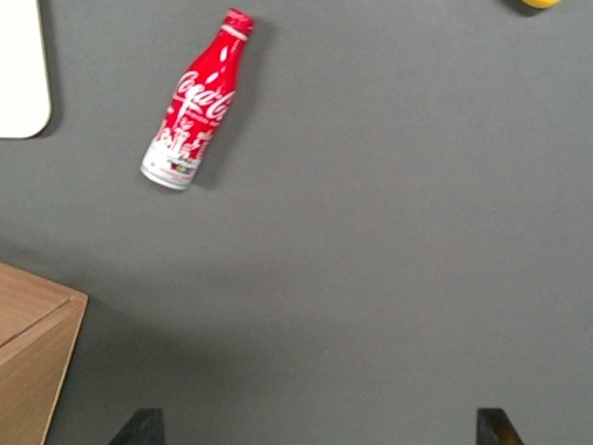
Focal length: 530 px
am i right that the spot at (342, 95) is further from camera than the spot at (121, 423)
no
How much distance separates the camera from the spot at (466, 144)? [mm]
564 millimeters
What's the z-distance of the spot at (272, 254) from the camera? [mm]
612 millimeters
